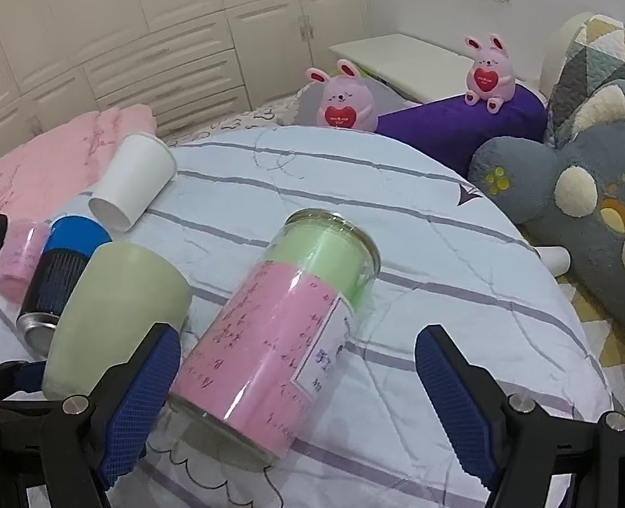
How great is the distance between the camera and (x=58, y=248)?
24.1 cm

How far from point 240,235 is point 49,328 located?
0.173 metres

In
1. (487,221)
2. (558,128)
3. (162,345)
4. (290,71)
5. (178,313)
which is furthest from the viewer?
(290,71)

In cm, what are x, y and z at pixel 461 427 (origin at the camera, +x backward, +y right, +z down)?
(-8.1, 3.8, 4.4)

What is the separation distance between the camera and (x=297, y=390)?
0.160 metres

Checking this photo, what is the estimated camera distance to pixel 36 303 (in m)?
0.206

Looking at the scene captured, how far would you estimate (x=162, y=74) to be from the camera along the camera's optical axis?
1631 mm

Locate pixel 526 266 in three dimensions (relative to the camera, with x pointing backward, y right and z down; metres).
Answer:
(-0.239, 0.156, 0.011)

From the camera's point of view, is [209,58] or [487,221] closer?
[487,221]

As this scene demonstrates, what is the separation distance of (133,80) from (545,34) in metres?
1.823

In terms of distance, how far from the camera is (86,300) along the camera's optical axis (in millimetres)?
189

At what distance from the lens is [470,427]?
0.250ft

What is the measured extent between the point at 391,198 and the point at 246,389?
21.5cm

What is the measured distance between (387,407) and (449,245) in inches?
5.14

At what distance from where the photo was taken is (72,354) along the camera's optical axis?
0.171 m

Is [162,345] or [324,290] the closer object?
[162,345]

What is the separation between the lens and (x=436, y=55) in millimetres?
1275
